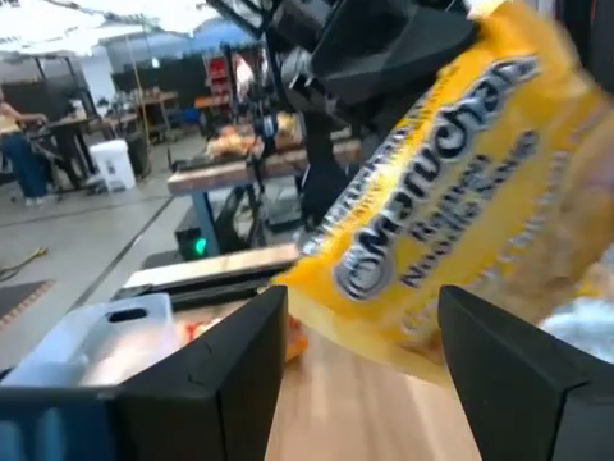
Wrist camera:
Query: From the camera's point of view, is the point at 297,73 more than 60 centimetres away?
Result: no
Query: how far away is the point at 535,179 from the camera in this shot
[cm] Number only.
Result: 13.3
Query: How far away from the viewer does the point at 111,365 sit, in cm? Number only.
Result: 55.3
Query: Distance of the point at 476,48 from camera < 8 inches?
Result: yes
